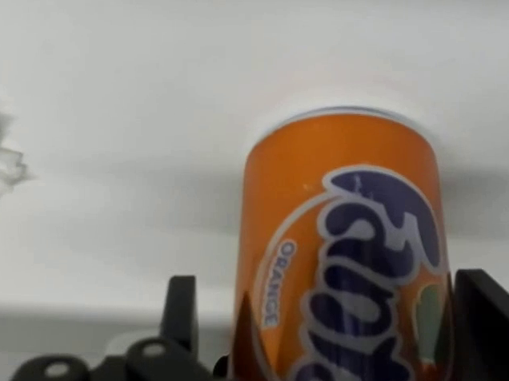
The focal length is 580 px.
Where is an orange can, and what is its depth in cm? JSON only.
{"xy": [341, 259], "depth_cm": 13.5}
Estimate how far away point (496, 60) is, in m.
0.140
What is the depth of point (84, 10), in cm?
13.7
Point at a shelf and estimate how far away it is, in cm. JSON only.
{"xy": [117, 220], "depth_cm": 22.3}
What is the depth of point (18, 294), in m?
0.301
